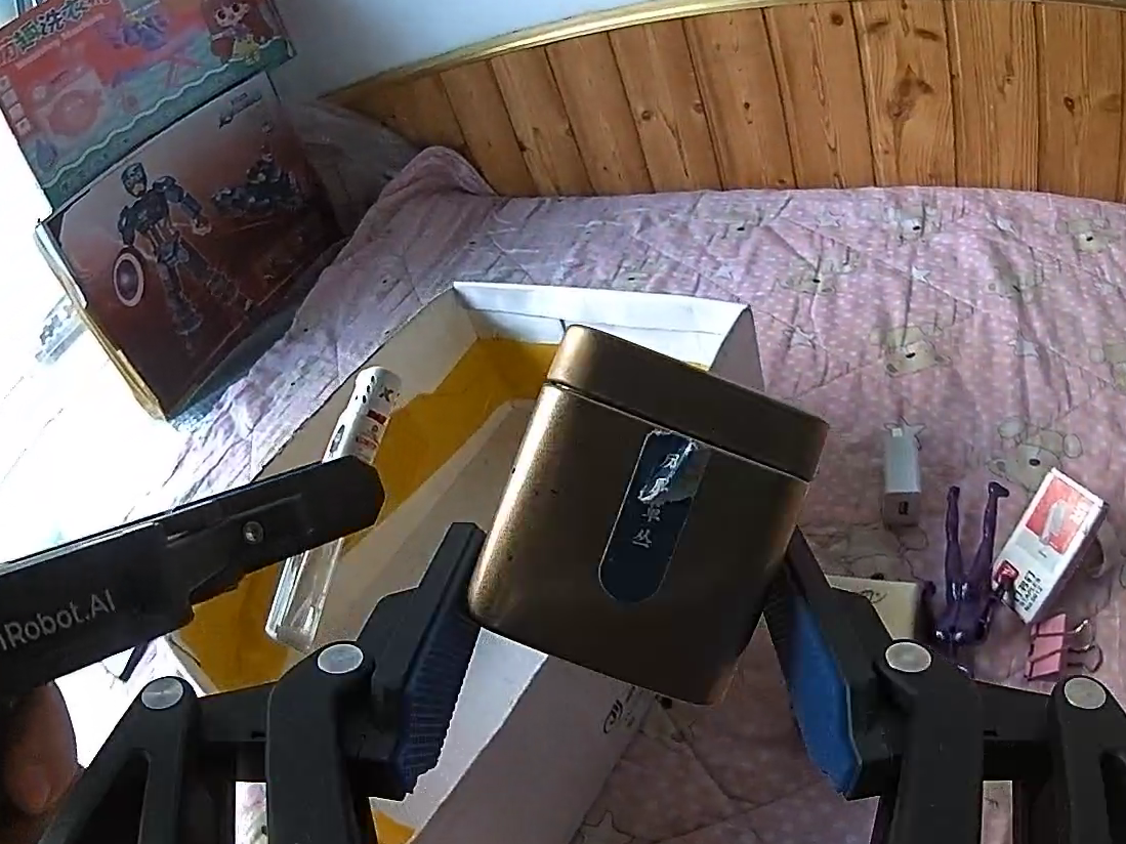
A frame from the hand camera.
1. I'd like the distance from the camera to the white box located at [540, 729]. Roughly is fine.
About 20 cm
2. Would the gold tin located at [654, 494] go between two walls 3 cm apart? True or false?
False
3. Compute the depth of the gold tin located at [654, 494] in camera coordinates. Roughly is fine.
About 9 cm
